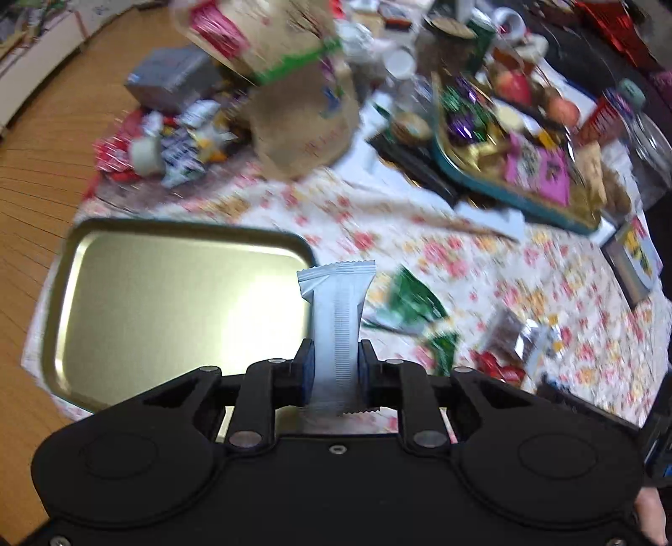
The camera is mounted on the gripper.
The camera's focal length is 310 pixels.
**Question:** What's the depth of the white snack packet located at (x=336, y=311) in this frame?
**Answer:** Roughly 145 mm.

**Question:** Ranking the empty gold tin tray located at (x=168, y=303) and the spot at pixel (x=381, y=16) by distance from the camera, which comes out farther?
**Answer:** The spot at pixel (x=381, y=16).

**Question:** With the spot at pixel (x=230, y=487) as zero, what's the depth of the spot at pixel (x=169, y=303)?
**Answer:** Roughly 231 mm.

